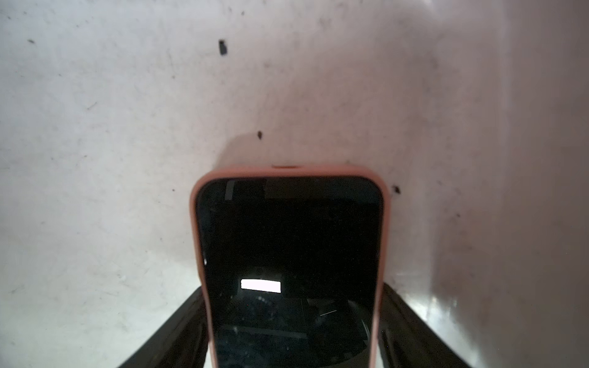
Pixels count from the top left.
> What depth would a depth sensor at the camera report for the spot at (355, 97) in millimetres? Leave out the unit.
77
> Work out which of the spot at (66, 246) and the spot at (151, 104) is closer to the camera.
spot at (151, 104)
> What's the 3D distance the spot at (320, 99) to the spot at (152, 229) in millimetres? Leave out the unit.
97
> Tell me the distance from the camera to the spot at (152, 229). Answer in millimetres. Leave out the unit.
100
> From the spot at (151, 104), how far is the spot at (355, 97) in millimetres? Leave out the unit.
82
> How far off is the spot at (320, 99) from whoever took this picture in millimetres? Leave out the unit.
79
